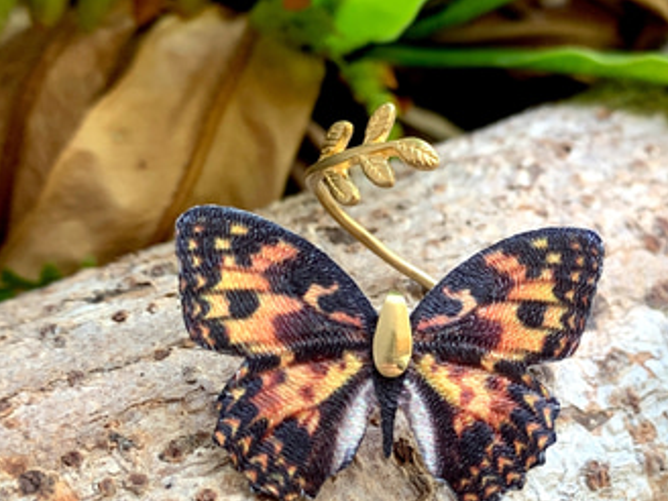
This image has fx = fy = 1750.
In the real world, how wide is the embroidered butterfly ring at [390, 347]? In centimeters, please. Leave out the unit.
3.6
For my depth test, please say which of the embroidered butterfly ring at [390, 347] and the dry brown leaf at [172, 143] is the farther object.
dry brown leaf
